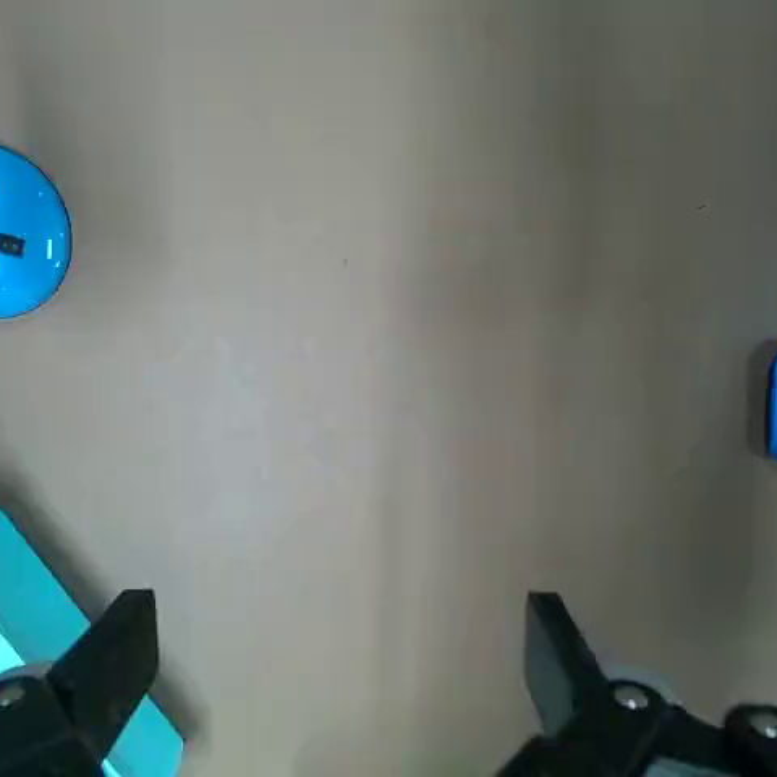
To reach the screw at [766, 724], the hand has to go right.
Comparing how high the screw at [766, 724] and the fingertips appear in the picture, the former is lower.
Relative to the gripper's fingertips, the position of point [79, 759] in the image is lower.
